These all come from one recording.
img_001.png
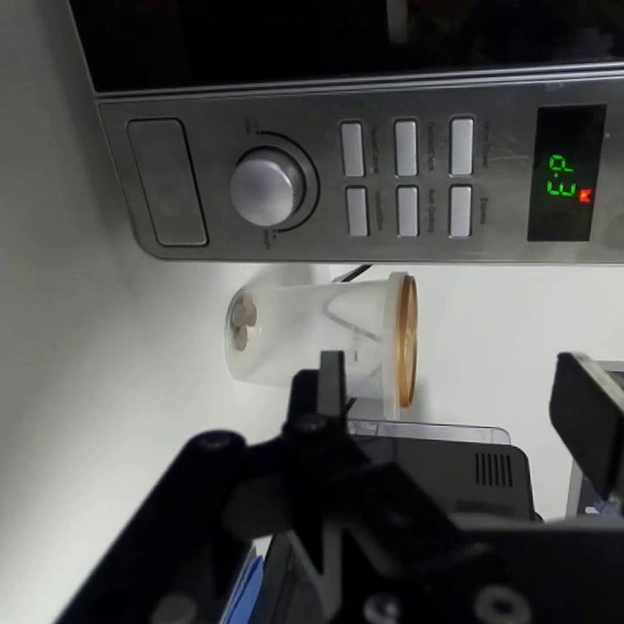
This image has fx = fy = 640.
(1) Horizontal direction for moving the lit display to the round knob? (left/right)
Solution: left
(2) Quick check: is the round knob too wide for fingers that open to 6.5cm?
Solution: no
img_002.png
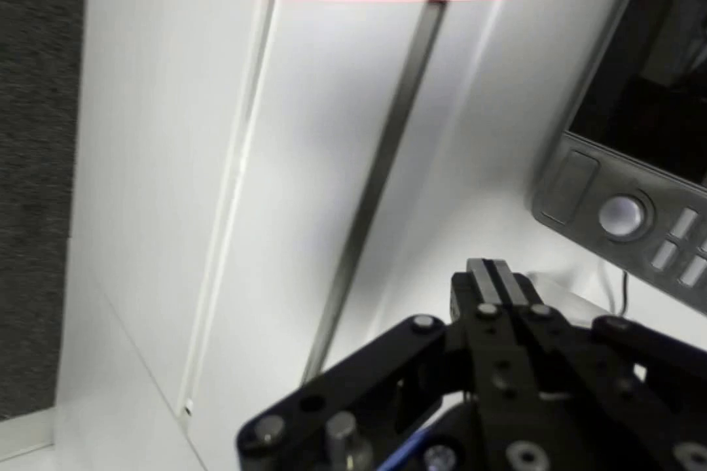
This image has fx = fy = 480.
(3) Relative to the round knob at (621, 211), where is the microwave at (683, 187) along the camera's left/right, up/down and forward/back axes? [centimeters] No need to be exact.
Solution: right: 3, up: 2, back: 3
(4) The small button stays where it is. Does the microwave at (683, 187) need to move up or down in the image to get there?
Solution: down
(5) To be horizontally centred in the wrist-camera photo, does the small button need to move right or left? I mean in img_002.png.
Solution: left
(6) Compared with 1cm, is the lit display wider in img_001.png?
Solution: yes
